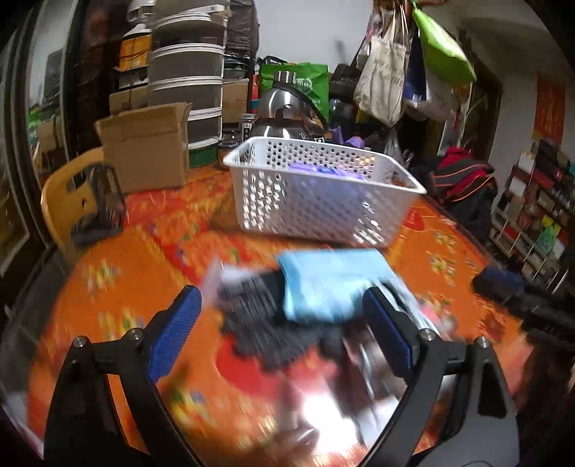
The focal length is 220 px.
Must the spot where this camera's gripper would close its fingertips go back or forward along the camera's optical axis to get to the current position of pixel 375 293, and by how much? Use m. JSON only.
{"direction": "back", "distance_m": 0.029}

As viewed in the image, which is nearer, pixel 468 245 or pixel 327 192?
pixel 327 192

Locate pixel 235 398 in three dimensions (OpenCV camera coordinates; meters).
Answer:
(-0.042, 0.156, 0.155)

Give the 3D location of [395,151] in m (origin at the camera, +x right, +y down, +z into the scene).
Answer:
(0.529, -0.357, 0.885)

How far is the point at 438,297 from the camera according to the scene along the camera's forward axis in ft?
0.867

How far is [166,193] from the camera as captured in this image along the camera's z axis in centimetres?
46.4

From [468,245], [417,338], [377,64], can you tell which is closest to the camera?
[417,338]

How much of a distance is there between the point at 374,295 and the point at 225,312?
0.187 meters

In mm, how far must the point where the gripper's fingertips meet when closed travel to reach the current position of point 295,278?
90

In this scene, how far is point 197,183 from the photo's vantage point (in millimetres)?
519

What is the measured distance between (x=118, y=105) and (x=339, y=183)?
3.705ft

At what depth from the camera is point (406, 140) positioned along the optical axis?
938 mm

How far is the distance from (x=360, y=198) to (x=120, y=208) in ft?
1.461

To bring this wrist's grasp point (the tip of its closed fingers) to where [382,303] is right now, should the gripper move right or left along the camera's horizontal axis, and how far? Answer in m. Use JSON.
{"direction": "right", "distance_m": 0.048}

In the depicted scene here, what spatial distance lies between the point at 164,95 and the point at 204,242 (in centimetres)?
44.6

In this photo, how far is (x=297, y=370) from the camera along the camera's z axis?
7.30 inches

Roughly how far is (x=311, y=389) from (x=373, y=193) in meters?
0.250

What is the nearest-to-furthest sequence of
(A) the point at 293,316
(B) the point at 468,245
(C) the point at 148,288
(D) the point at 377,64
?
(A) the point at 293,316 < (C) the point at 148,288 < (B) the point at 468,245 < (D) the point at 377,64

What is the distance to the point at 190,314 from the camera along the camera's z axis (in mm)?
97

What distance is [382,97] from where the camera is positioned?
0.757 m

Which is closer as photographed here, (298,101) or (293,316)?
(293,316)

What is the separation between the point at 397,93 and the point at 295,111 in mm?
595

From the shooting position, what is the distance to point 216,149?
640 mm

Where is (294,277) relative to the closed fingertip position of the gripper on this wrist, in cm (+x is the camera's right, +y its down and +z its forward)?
(1.3, 1.5, 8.9)

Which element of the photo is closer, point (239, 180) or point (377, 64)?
point (239, 180)

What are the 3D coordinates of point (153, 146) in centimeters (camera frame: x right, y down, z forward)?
(-28.5, -18.2, 41.0)

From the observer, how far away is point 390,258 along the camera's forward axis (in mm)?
335
